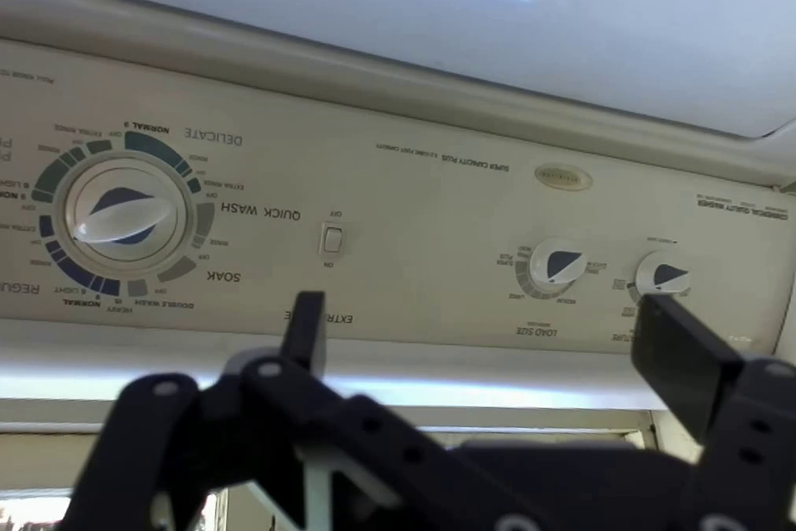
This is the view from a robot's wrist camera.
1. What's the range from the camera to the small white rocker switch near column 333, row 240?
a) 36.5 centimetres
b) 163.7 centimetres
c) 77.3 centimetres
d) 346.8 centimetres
a
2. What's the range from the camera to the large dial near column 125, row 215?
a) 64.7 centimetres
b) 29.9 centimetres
b
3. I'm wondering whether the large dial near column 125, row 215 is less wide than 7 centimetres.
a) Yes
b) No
b
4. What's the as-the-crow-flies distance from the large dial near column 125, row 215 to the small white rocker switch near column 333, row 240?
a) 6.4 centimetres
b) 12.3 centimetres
b
